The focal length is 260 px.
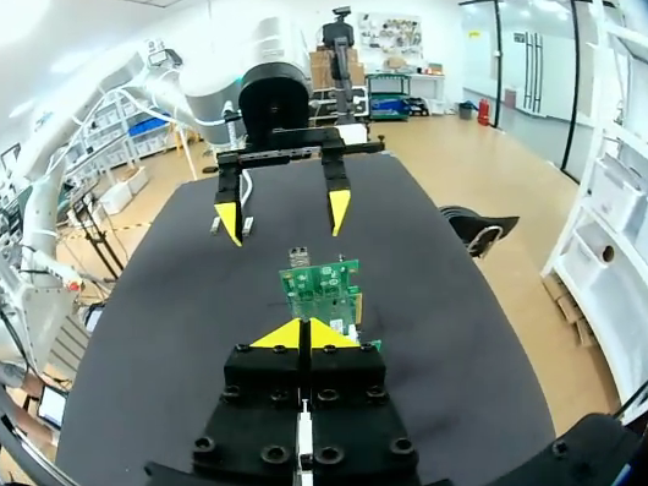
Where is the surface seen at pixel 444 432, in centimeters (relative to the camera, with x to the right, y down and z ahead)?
(12.9, 20.4, 19.7)

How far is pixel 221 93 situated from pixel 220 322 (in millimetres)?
337

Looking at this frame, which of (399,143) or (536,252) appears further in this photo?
(399,143)

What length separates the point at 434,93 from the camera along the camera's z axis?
3.406m

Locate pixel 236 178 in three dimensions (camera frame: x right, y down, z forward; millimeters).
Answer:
(-87, -64, 242)

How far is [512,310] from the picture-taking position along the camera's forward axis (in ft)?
3.351

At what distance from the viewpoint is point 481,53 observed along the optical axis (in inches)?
105.35

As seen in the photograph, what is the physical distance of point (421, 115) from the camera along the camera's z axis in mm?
3473

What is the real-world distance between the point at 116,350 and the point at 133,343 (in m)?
0.040

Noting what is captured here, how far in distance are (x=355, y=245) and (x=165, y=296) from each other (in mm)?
344

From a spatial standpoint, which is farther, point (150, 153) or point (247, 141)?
point (150, 153)

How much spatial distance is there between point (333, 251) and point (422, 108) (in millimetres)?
3873

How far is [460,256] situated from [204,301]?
42.4 centimetres

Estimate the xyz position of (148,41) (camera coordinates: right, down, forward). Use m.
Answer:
(-2.635, -3.009, 2.280)

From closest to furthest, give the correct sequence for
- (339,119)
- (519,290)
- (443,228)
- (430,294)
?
(430,294), (443,228), (519,290), (339,119)

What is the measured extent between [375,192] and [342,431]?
0.547m

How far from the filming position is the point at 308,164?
27.85 inches

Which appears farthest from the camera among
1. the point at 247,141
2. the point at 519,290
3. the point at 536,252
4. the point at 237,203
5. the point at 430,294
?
the point at 536,252

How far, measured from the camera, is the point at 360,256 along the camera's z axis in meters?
0.421

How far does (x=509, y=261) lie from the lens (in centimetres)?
125.3

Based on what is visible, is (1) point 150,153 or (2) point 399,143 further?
(1) point 150,153

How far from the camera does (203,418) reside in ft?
0.754

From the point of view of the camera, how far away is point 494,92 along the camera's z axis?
113.07 inches
